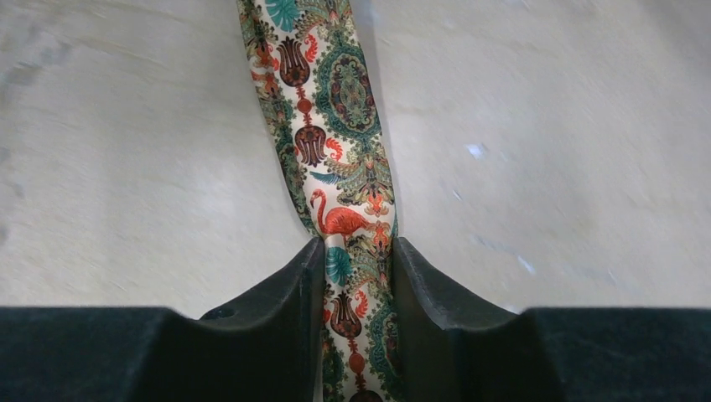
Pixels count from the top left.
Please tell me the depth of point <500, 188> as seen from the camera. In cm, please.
about 16.0 cm
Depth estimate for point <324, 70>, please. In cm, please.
about 15.0 cm
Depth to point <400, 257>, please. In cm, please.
about 11.9 cm
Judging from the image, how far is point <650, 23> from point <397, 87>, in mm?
about 130 mm
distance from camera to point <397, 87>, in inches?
about 6.6 in
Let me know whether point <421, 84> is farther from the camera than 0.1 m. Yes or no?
yes
